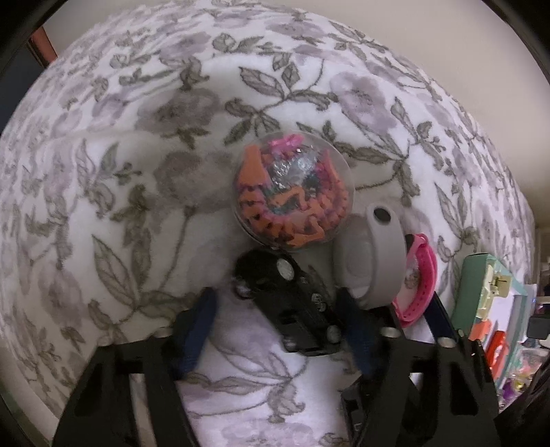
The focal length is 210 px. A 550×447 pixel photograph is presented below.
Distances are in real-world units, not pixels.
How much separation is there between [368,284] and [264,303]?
55mm

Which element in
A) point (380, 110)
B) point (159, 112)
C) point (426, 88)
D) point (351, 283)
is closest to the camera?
point (351, 283)

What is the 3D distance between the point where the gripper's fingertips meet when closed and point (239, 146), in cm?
10.0

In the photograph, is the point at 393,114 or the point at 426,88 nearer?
the point at 393,114

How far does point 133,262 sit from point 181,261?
0.036 meters

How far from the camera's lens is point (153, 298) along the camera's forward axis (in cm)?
11.7

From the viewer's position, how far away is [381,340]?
0.074m

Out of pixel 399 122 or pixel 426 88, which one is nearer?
pixel 399 122

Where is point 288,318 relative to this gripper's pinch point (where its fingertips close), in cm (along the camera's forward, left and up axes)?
(-2.6, -0.8, -0.8)

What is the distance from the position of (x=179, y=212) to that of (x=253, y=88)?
11.8 cm

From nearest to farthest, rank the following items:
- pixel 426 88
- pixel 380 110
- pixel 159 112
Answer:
pixel 159 112 < pixel 380 110 < pixel 426 88

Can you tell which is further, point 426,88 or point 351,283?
point 426,88

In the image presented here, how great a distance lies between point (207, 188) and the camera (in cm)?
13.0

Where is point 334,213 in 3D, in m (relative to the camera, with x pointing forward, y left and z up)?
(0.114, -0.034, 0.013)

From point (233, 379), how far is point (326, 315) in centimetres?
7.6

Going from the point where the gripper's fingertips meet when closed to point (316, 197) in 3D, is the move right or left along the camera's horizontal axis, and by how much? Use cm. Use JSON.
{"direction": "right", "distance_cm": 2.4}

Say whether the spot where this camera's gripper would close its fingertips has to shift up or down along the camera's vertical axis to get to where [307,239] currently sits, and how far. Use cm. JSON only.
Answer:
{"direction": "up", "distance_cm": 3.3}

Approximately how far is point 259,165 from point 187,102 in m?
0.102

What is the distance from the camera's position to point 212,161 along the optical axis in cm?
13.2

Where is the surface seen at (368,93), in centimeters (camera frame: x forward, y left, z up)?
(15.6, -9.2, 13.9)

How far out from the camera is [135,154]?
0.414ft

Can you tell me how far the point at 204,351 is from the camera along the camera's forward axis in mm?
116

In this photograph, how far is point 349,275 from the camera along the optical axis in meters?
0.114

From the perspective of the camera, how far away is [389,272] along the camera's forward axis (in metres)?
0.090

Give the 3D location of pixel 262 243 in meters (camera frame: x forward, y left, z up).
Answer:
(0.126, 0.007, -0.004)

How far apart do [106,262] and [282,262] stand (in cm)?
12.4

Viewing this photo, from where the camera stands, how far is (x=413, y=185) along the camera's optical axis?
14.8 cm
